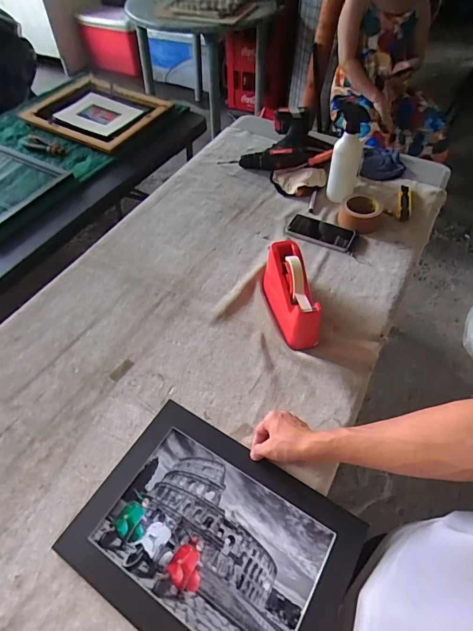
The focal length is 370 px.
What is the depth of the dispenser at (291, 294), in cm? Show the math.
Edge pixels: (273, 242), (311, 348)
True size parallel to the image plane ≈ 22.6 cm
Size in the image = sqrt((311 - 273)^2 + (348 - 242)^2) = 113 px
Depth = focal length * true size / size in the image = 370 * 22.6 / 113 = 74.0 cm
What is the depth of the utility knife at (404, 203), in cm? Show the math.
Edge pixels: (405, 185), (402, 222)
True size parallel to the image plane ≈ 9.8 cm
Size in the image = sqrt((405 - 402)^2 + (222 - 185)^2) = 37 px
Depth = focal length * true size / size in the image = 370 * 9.8 / 37 = 98.0 cm
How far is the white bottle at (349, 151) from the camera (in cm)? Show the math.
Edge pixels: (357, 104), (337, 204)
True size parallel to the image plane ≈ 26.0 cm
Size in the image = sqrt((357 - 337)^2 + (204 - 104)^2) = 102 px
Depth = focal length * true size / size in the image = 370 * 26.0 / 102 = 94.3 cm
